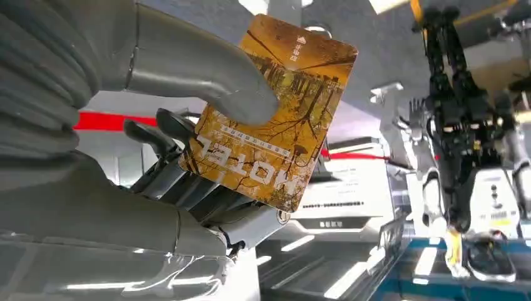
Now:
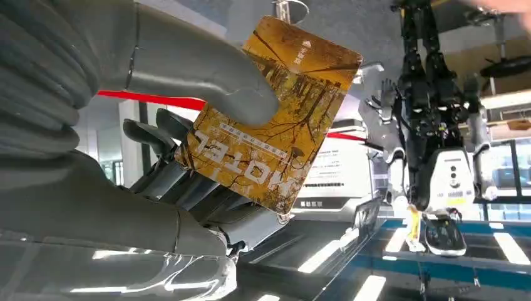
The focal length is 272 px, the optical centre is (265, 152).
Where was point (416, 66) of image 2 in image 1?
[443, 86]
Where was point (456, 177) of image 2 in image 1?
[498, 197]
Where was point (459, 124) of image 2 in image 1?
[495, 142]
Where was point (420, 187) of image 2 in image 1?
[459, 208]
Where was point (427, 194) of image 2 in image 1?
[468, 216]
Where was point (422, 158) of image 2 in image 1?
[459, 178]
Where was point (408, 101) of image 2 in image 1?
[438, 120]
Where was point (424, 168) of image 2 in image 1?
[461, 188]
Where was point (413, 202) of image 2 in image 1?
[452, 224]
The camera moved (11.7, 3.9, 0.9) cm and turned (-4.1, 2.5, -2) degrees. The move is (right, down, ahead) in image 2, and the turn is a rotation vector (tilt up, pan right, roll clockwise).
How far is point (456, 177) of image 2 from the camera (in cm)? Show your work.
Match in image 1: (498, 197)
Lens distortion: small
With the camera's turn undone = (498, 197) rotated by (4.1, -2.5, 2) degrees = (475, 184)
Shift in x = 475 - 456 = 19 px
Pixels from centre = 475 - 265 = 210 px
Depth = (focal length * move right - pixels from centre * move ahead) / shift = (272 * 11.7 - 210 * 0.9) / 19 = (3182.4 - 189) / 19 = 2993.4 / 19 = 157.5 cm
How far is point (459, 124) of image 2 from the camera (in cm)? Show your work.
Match in image 1: (495, 142)
Lens distortion: small
With the camera's turn undone = (495, 142) rotated by (4.1, -2.5, 2) degrees = (477, 131)
Shift in x = 477 - 459 = 18 px
Pixels from centre = 477 - 265 = 212 px
Depth = (focal length * move right - pixels from centre * move ahead) / shift = (272 * 11.7 - 212 * 0.9) / 18 = (3182.4 - 190.8) / 18 = 2991.6 / 18 = 166.2 cm
